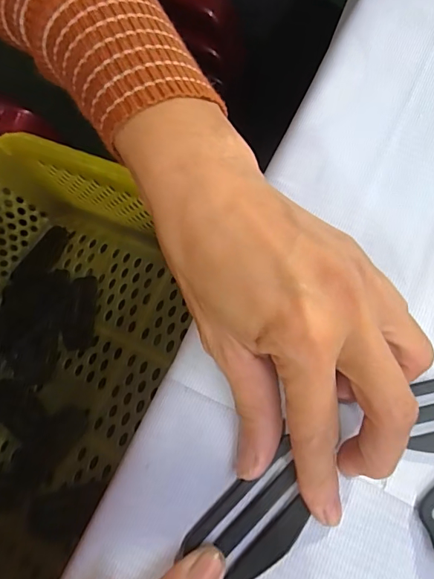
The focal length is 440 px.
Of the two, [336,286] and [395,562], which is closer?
[336,286]

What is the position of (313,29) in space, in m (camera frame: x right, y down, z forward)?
(0.111, -0.303, 0.457)

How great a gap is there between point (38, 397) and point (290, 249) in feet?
0.98

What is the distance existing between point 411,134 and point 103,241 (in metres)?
0.28

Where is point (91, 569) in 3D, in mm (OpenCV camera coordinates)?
(-45, 102, 193)

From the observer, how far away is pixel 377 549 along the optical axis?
0.18 m

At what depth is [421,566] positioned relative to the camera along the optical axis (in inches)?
6.86

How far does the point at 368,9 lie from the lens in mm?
234

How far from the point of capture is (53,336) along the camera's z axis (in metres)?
0.40

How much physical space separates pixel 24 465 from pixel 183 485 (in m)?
0.23

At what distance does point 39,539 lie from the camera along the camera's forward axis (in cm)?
35.4

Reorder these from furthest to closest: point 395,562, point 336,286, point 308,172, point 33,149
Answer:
point 33,149
point 308,172
point 395,562
point 336,286

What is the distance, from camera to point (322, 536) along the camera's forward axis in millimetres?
182

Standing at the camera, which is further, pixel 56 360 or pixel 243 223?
pixel 56 360

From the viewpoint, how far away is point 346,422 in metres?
0.19

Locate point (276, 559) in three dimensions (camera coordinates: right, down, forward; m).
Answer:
(0.024, 0.098, 0.182)

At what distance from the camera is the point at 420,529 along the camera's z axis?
0.18 m

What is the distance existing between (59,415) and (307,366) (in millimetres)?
280

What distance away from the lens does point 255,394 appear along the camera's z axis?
175 mm

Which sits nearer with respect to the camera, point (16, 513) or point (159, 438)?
point (159, 438)

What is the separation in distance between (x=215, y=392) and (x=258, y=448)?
31mm

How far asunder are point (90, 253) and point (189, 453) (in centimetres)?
25.4

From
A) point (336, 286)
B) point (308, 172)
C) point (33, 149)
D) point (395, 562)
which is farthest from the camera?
point (33, 149)
